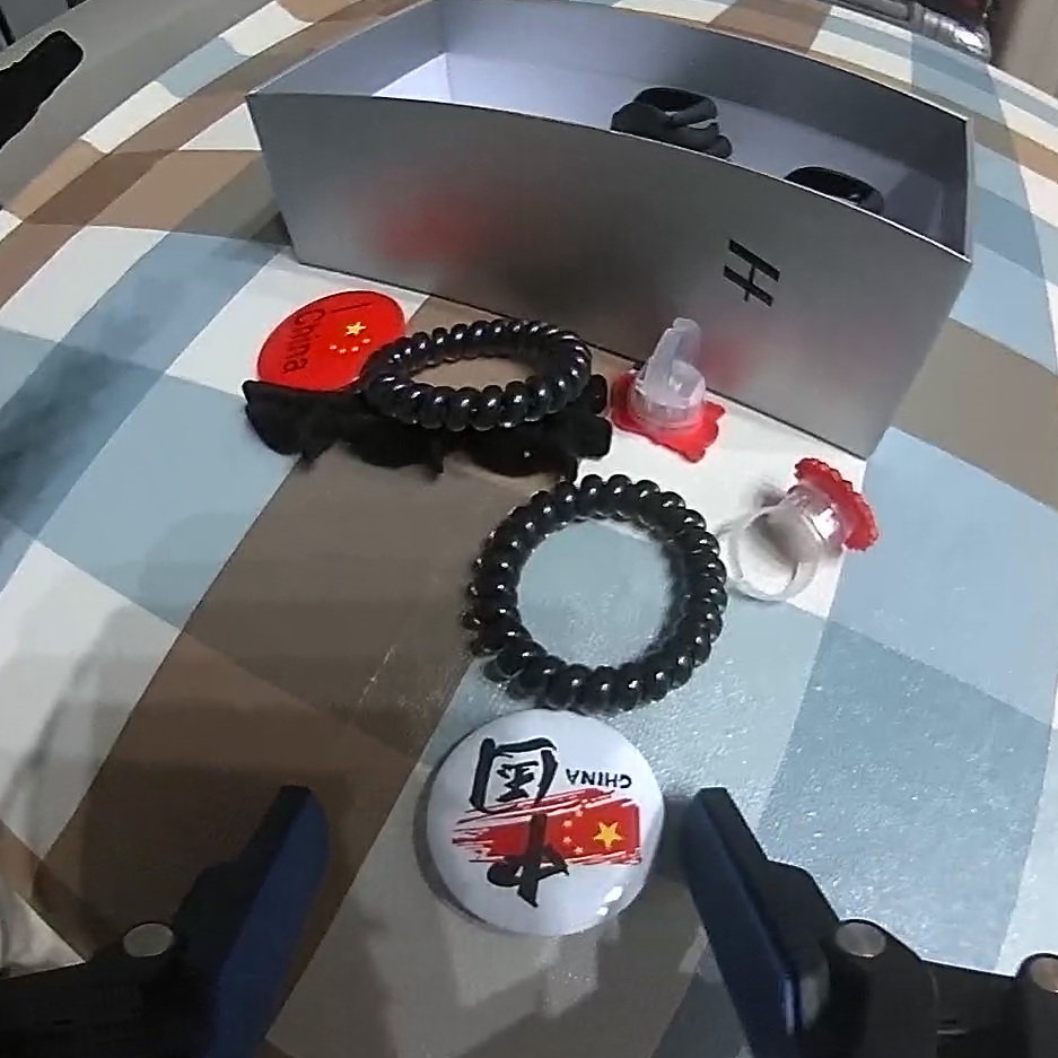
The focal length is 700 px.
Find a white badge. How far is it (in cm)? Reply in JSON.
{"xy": [541, 810], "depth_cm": 11.8}
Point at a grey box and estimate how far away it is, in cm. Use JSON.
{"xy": [440, 152], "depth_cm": 13.5}
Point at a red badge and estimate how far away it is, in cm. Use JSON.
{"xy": [321, 346], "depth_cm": 16.9}
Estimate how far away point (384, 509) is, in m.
0.15
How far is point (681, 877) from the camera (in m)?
0.12
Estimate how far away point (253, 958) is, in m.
0.08
